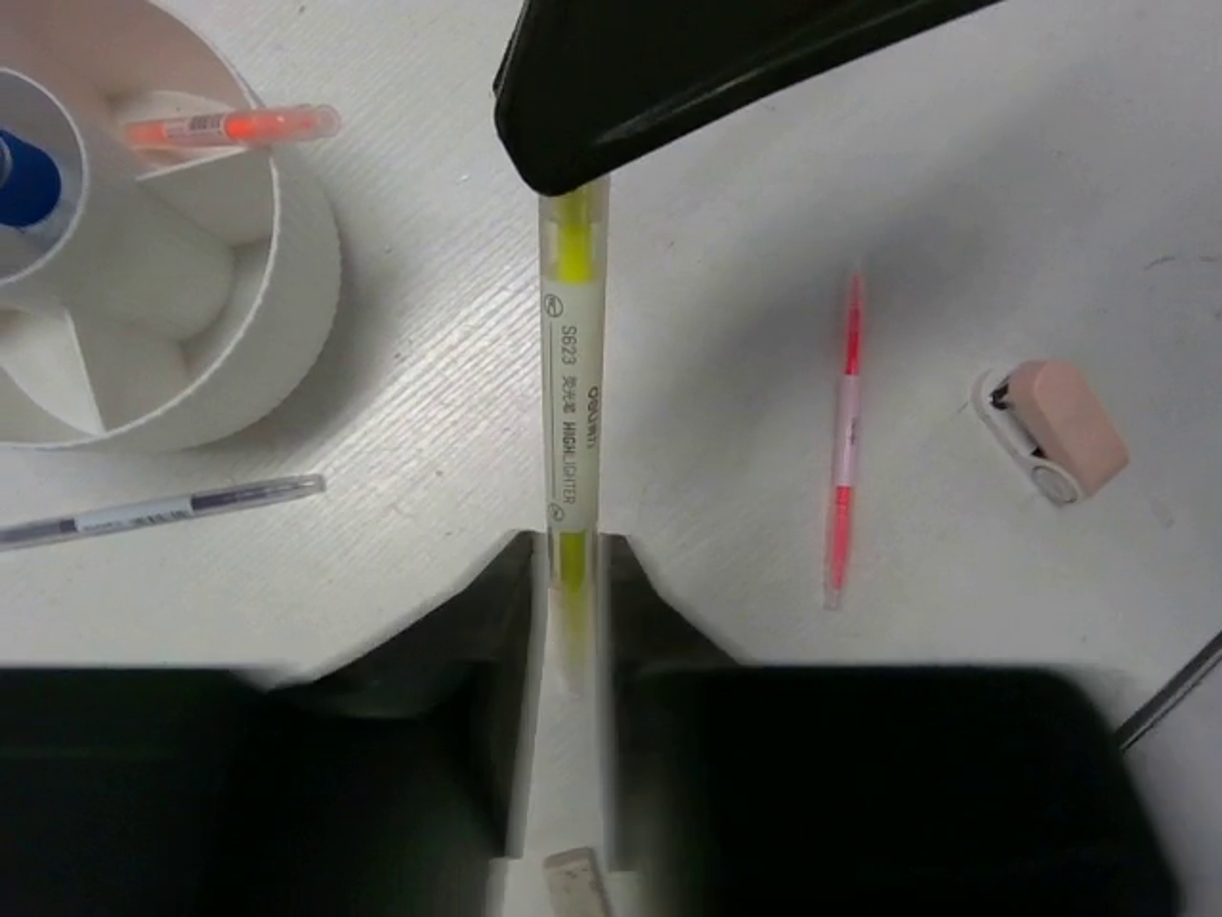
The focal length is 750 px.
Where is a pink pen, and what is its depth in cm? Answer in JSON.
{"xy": [837, 543], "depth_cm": 32.9}
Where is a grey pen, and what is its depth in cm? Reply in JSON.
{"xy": [146, 514], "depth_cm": 31.9}
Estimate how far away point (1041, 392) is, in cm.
29.7
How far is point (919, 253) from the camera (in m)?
0.334
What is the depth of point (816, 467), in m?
0.331
